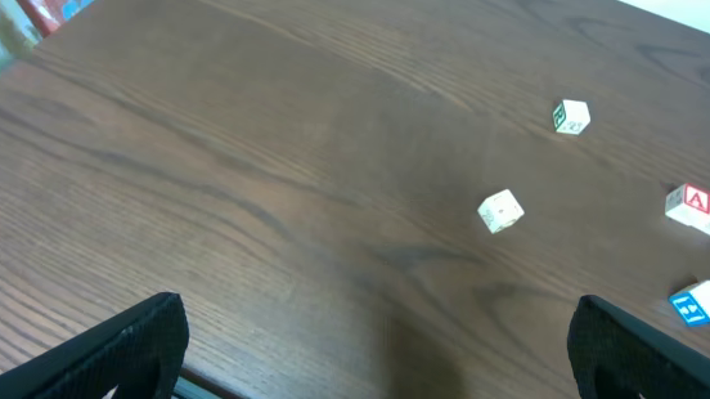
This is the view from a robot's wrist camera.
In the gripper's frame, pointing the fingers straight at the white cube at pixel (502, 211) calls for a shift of 13 centimetres right and 16 centimetres down.
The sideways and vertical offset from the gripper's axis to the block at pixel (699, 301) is 31 centimetres right and 22 centimetres down.
